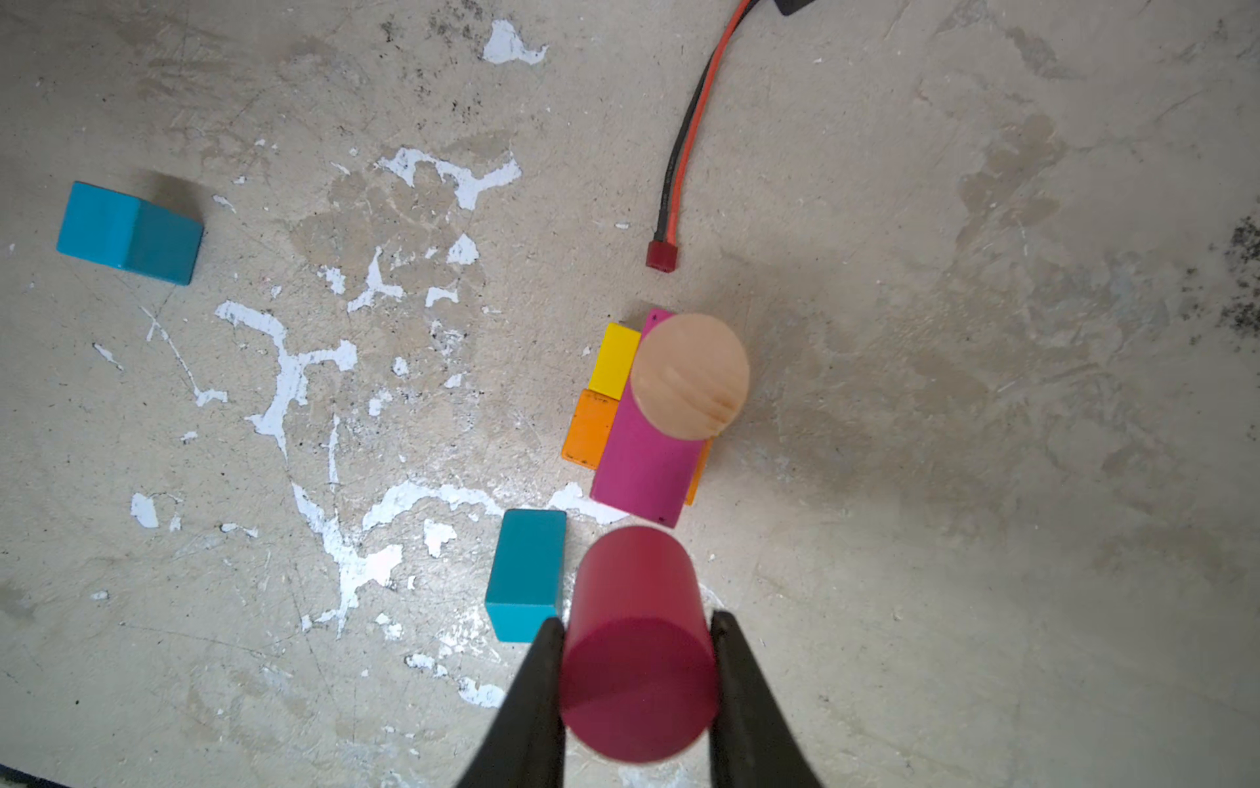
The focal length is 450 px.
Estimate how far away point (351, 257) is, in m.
0.215
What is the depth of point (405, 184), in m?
0.216
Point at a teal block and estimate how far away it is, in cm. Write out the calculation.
Location: (522, 592)
Edge pixels: (491, 573), (560, 578)
Size in the image = sqrt((560 - 491)^2 + (578 - 573)^2) = 69 px
True size: about 3.0 cm
Depth = focal length * true size / size in the image = 450 * 3.0 / 69 = 19.6 cm
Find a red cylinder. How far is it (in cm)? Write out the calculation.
Location: (636, 666)
Edge pixels: (564, 644), (711, 644)
Size in the image = 711 - 564 = 147 px
True size: about 2.4 cm
Depth = focal length * true size / size in the image = 450 * 2.4 / 147 = 7.3 cm
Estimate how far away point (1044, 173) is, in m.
0.217
